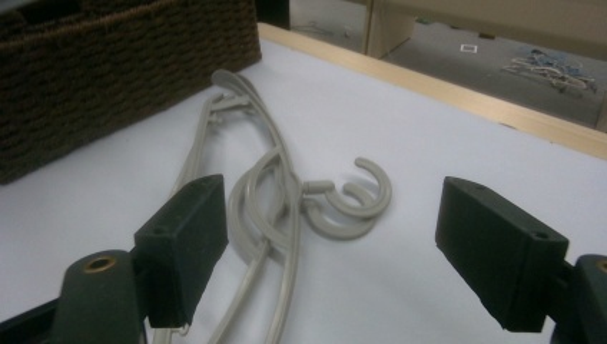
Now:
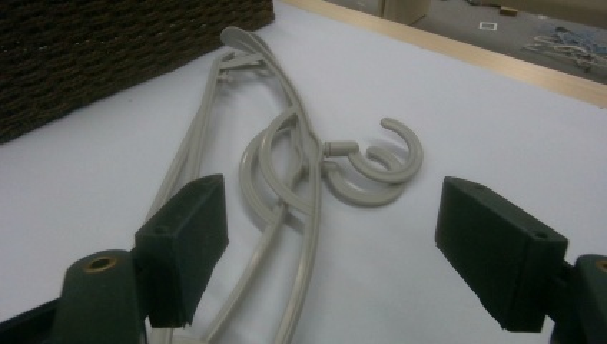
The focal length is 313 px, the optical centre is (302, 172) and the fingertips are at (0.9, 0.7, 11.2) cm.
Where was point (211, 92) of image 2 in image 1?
[202, 133]
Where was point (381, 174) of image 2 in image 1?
[354, 210]
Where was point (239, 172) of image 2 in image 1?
[228, 210]
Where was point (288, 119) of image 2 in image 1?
[272, 159]
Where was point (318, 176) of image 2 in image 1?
[297, 211]
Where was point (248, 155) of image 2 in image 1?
[235, 193]
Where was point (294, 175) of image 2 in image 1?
[276, 212]
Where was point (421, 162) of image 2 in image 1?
[390, 198]
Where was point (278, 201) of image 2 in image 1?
[262, 237]
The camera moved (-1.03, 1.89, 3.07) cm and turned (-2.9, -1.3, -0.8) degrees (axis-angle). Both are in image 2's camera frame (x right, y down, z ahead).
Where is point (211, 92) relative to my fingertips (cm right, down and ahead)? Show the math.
Same point in image 1: (202, 133)
Lens distortion: small
With the camera's turn undone = (202, 133) rotated by (2.9, 1.3, 0.8) degrees = (210, 116)
Shift in y = 116 − 92 = 24 px
Pixels from centre = 116 − 172 = -56 px
Depth = (focal length × move down − pixels from centre × move ahead) ÷ shift = (313 × 1.89 − (-56) × 3.07) ÷ 24 = (591.57 − (-171.92)) ÷ 24 = 763.49 ÷ 24 = 31.8 cm
Right of the camera ≈ -9.4 cm
Down from the camera ≈ -8.1 cm
From the fingertips = (right, down, depth) − fingertips = (-9.4, -8.1, 31.8) − (0.9, 0.7, 11.2) = (-10.3, -8.8, 20.6) cm
Between the fingers? no
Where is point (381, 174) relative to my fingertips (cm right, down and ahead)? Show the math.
Same point in image 1: (354, 210)
Lens distortion: small
With the camera's turn undone = (354, 210) rotated by (2.9, 1.3, 0.8) degrees = (361, 195)
Shift in y = 195 − 174 = 21 px
Pixels from centre = 195 − 172 = 23 px
Depth = (focal length × move down − pixels from centre × move ahead) ÷ shift = (313 × 1.89 − 23 × 3.07) ÷ 21 = (591.57 − 70.61) ÷ 21 = 520.96 ÷ 21 = 24.8 cm
Right of the camera = (x − centre x) × depth ÷ focal length = (381 − 302) × 24.8 ÷ 313 = 6.3 cm
Down from the camera = (y − centre y) × depth ÷ focal length = (174 − 172) × 24.8 ÷ 313 = 0.2 cm
From the fingertips = (right, down, depth) − fingertips = (6.3, 0.2, 24.8) − (0.9, 0.7, 11.2) = (5.4, -0.5, 13.6) cm
Between the fingers? no
